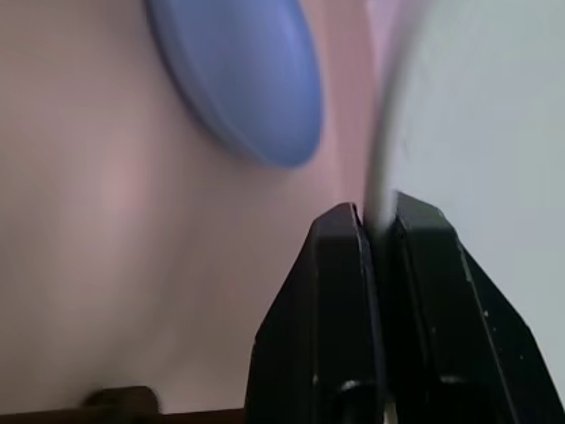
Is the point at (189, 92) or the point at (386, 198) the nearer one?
The point at (386, 198)
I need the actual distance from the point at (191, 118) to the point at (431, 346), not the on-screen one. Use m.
0.253 m
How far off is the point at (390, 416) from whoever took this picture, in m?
0.072 m
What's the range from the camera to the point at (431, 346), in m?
0.062 m
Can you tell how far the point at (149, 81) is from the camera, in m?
0.270 m
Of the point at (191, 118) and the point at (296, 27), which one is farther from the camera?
The point at (296, 27)
